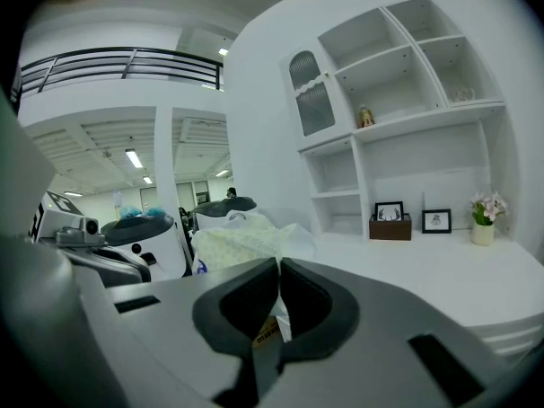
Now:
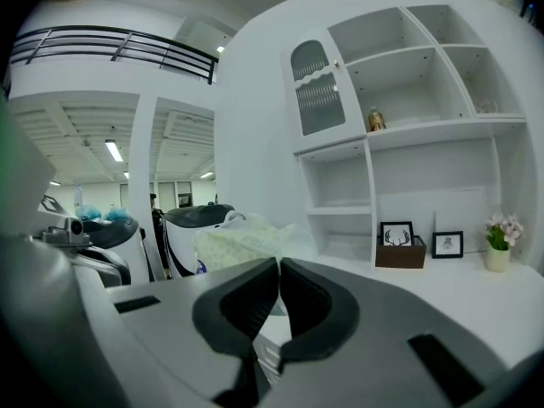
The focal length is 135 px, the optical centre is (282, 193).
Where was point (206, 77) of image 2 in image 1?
[214, 82]
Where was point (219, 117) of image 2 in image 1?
[230, 120]
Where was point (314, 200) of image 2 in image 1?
[318, 187]
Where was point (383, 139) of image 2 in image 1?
[371, 133]
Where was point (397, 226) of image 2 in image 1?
[389, 205]
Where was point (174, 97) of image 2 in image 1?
[187, 105]
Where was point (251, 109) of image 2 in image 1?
[260, 111]
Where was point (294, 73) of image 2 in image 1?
[293, 82]
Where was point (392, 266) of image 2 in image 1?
[384, 238]
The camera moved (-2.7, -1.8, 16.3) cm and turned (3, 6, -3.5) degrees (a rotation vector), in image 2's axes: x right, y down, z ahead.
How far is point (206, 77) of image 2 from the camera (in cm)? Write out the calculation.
Same point in image 1: (214, 82)
Lens distortion: too large to triangulate
Depth: about 171.2 cm
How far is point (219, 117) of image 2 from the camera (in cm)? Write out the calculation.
Same point in image 1: (230, 120)
Lens distortion: too large to triangulate
Depth: about 153.2 cm
